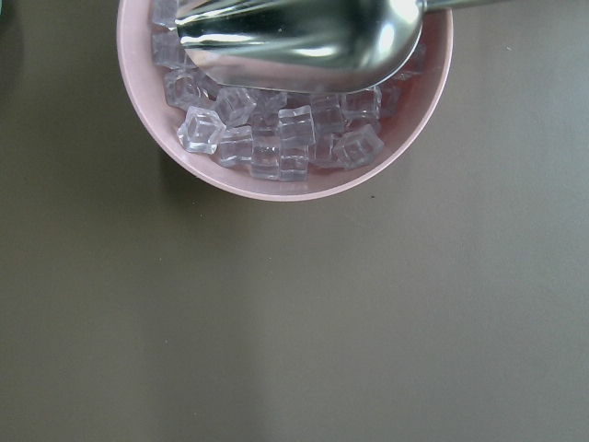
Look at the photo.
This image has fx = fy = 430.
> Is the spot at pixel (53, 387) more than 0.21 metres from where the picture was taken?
yes
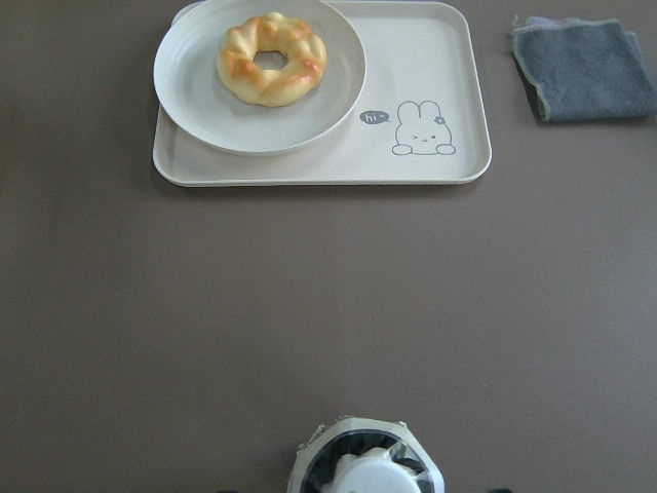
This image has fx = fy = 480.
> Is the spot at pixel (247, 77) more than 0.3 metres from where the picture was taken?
yes
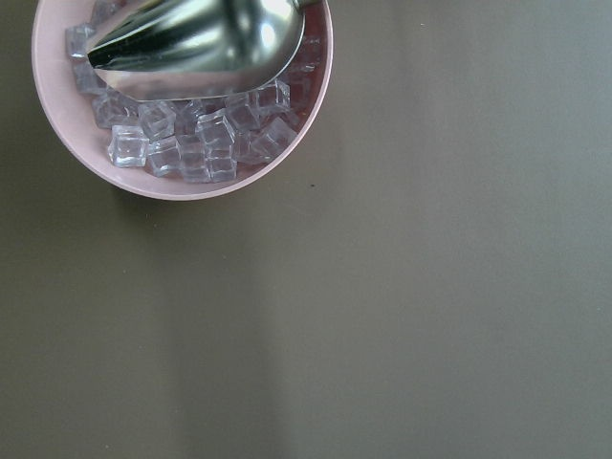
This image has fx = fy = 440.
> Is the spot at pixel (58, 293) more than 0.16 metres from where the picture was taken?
yes
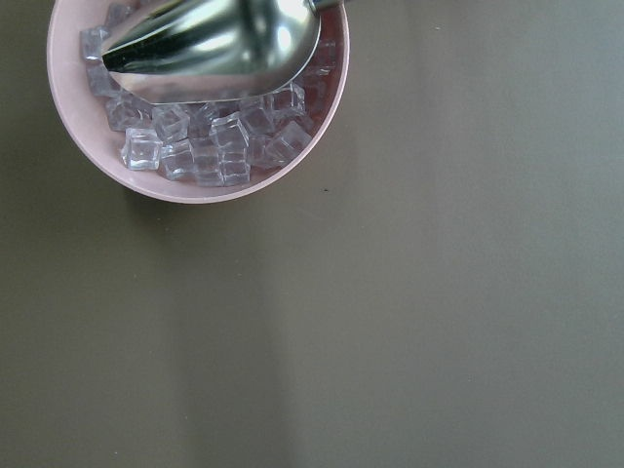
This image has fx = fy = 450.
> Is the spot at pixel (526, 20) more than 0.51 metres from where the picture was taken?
no
